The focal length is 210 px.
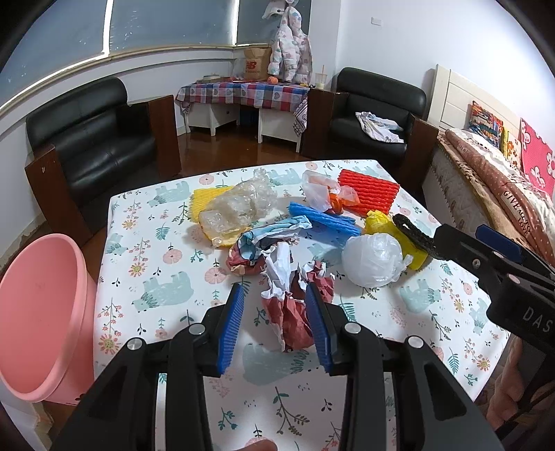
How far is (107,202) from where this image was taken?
2.763ft

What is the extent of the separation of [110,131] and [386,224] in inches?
61.81

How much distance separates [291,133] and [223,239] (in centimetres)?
156.0

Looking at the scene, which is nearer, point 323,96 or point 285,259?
point 285,259

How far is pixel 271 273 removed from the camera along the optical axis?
0.542 feet

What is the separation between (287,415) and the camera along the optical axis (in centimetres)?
11.8

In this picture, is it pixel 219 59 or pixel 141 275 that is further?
pixel 219 59

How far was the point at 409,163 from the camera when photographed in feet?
3.732

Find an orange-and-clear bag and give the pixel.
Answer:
(326, 194)

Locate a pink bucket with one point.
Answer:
(42, 312)

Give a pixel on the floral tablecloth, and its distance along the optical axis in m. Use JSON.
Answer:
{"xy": [167, 264], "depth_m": 0.210}

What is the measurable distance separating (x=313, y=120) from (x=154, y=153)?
3.448ft

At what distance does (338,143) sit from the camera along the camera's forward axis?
133.2cm

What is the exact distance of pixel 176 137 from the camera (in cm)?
109.6

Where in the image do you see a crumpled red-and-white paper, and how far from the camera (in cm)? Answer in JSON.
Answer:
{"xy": [291, 312], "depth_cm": 15.0}

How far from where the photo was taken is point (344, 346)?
0.071 meters

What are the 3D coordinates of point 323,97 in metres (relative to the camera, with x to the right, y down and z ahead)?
(0.315, -0.915, 1.182)

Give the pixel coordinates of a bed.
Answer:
(493, 180)

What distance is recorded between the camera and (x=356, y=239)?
19.7 cm

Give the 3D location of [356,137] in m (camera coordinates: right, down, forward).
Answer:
(0.518, -0.638, 1.217)

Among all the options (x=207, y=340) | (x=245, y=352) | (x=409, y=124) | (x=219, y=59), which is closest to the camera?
(x=207, y=340)

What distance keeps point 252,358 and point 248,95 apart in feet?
5.788

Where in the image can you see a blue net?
[323, 219]
